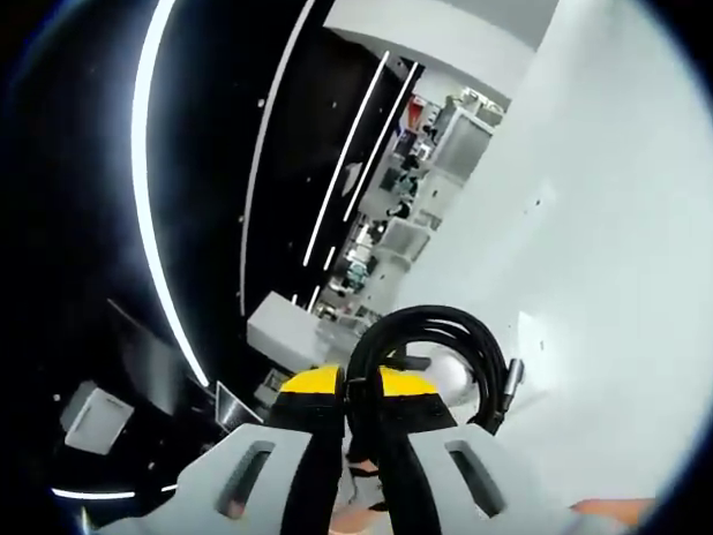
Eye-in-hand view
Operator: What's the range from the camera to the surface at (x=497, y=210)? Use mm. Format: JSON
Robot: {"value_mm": 404}
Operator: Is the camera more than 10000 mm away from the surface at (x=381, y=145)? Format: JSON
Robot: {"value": false}
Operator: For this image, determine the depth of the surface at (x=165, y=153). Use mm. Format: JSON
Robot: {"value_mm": 1603}
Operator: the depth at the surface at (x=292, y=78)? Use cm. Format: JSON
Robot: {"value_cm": 244.7}
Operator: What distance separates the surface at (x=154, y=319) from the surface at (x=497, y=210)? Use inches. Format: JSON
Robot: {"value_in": 144.6}
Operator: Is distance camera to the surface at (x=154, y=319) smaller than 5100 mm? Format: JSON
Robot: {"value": true}
